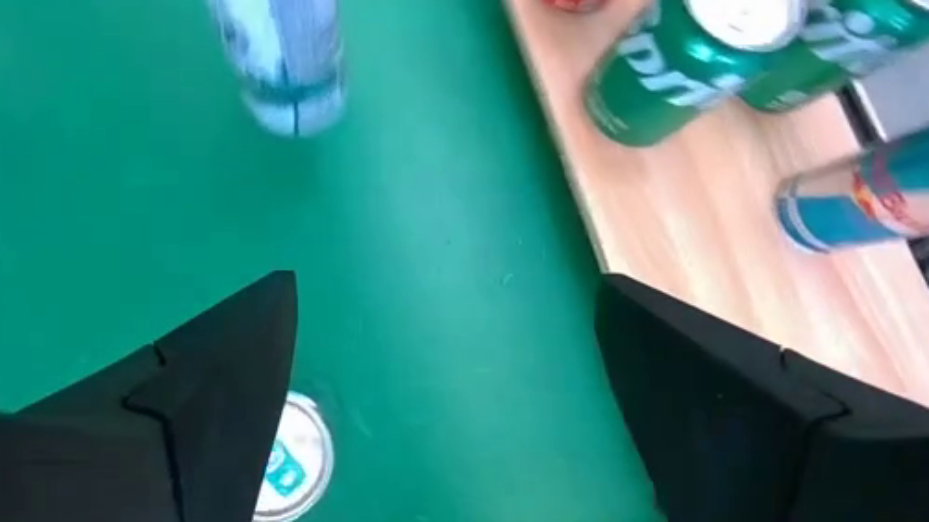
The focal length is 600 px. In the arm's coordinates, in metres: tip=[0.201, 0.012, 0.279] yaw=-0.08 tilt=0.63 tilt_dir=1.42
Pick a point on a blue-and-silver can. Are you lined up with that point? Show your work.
Blue-and-silver can: at (894, 193)
Going straight down, the gripper lands at: (386, 344)
Error right in the image ≈ 0.246 m
Error up in the image ≈ 0.069 m
Image right, in the arm's axes = (cos(yaw), sin(yaw)) = (cos(-0.08), sin(-0.08)) = (0.997, -0.080)
Image up, in the arm's axes = (-sin(yaw), cos(yaw)) = (0.080, 0.997)
Move = error right × image right + error up × image up = 0.246 × (0.997, -0.080) + 0.069 × (0.080, 0.997) = (0.251, 0.049) m
Goal = tip + move = (0.201, 0.012) + (0.251, 0.049) = (0.452, 0.061) m
Length of the move = √(0.251² + 0.049²) = 0.256 m
Lined up (within 0.02 m)? 0.256 ≥ 0.02, so no
